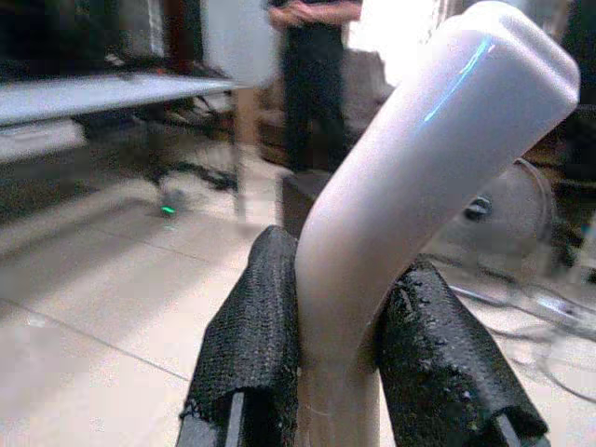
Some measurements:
shallower of pixel 455,71 and pixel 142,359: Pixel 455,71.
3D dist pixel 314,211 to pixel 142,359: 109 cm.
pixel 314,211 z distance from camera: 8 cm.
point-to-point distance pixel 431,60–pixel 265,315: 5 cm.
measured depth of pixel 423,72: 6 cm.
